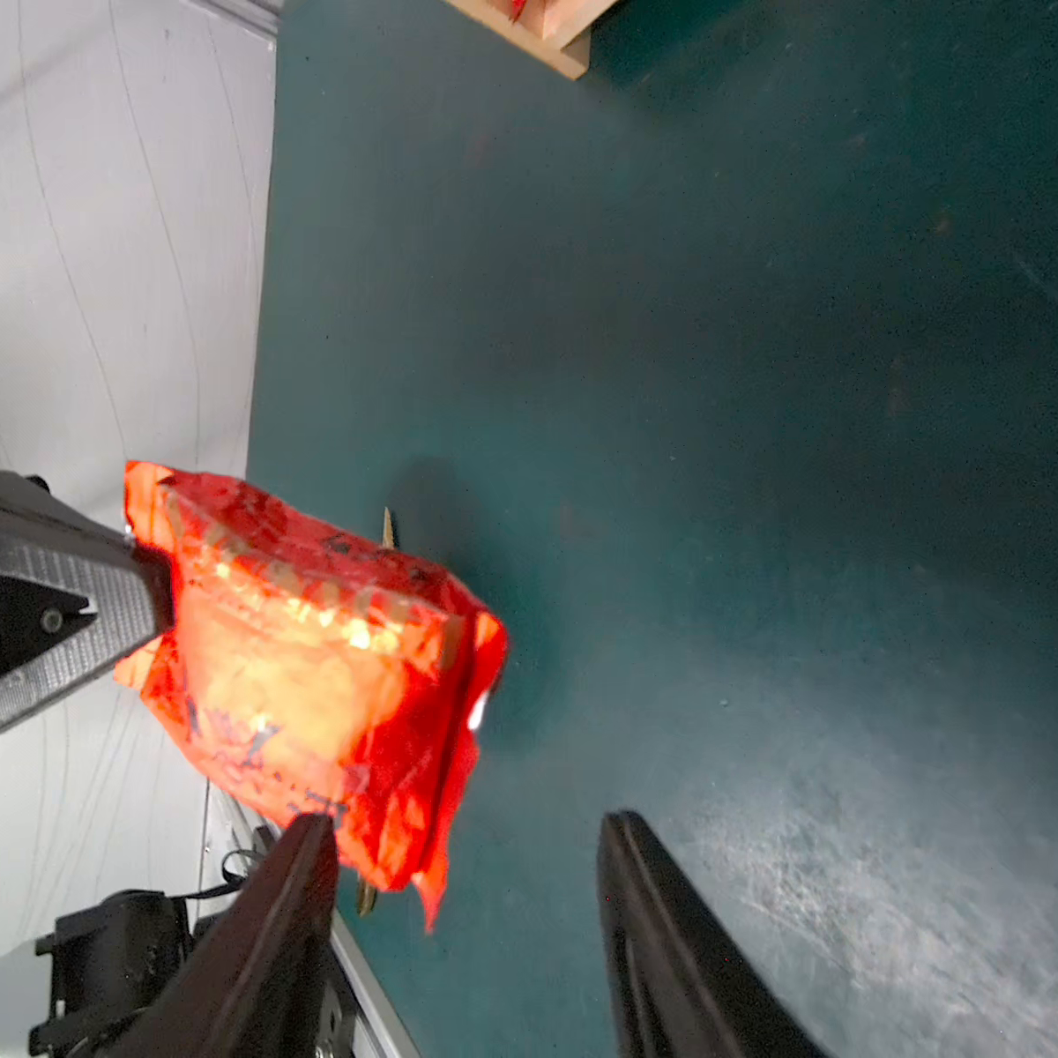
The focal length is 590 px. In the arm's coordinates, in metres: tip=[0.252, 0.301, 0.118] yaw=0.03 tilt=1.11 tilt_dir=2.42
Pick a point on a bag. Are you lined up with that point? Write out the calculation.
Bag: at (318, 677)
Going straight down, the gripper lands at: (794, 778)
Error right in the image ≈ -0.022 m
Error up in the image ≈ 0.026 m
Image right, in the arm's axes = (cos(yaw), sin(yaw)) = (cos(0.03), sin(0.03)) = (1.000, 0.030)
Image up, in the arm's axes = (-sin(yaw), cos(yaw)) = (-0.030, 1.000)
Move = error right × image right + error up × image up = -0.022 × (1.000, 0.030) + 0.026 × (-0.030, 1.000) = (-0.023, 0.025) m
New position = tip + move = (0.252, 0.301) + (-0.023, 0.025) = (0.229, 0.326) m
Length of the move = √((-0.023)² + 0.025²) = 0.034 m
Lined up (within 0.02 m)? 0.034 ≥ 0.02, so no
